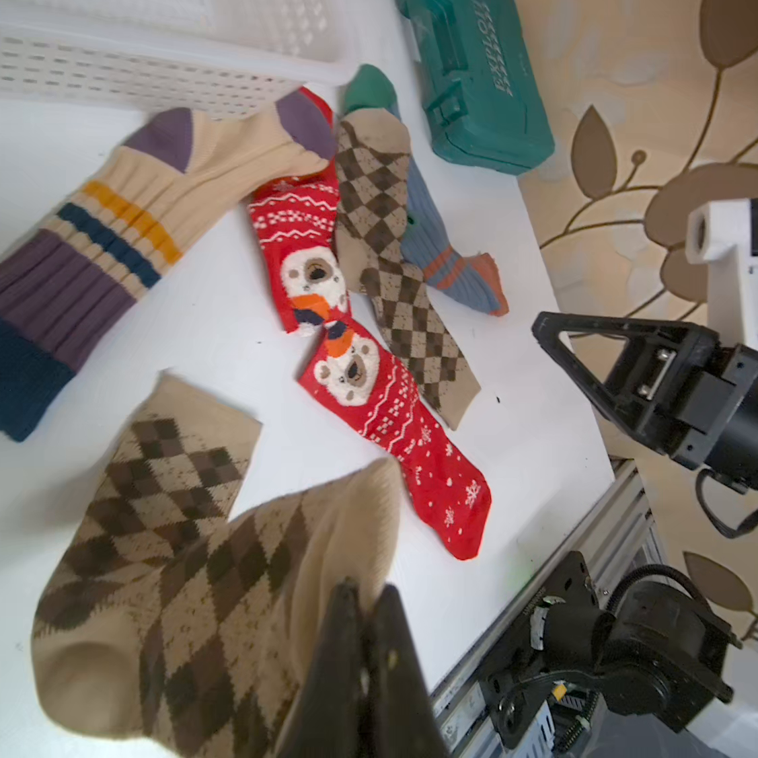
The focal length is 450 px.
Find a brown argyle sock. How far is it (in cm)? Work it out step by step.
Position in the image: (374, 145)
Endpoints: (350, 114), (433, 409)
Apparent span = √((433 − 350)² + (409 − 114)²) = 306 px
Physical span ≈ 27.1 cm
Depth = focal length × physical span ÷ apparent span = 450 × 27.1 ÷ 306 = 39.9 cm
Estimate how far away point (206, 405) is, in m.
0.299
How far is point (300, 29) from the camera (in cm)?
32.7
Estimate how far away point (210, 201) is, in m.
0.319
